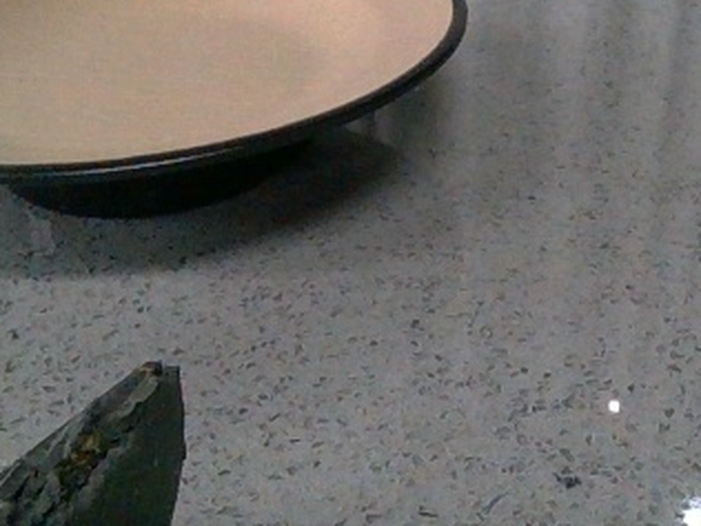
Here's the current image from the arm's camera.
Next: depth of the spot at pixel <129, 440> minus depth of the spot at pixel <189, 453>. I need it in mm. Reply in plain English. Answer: Something like -113 mm.
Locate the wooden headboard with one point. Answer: No wooden headboard in view, so I can't say.
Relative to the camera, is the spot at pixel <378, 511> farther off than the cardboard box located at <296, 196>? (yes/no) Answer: I'd need a view that shows the cardboard box, and this one doesn't.
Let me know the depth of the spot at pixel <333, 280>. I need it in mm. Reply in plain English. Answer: I'd say 253 mm.
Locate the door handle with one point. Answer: I can't see the door handle here.
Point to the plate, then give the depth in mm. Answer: <114, 49>, 357 mm
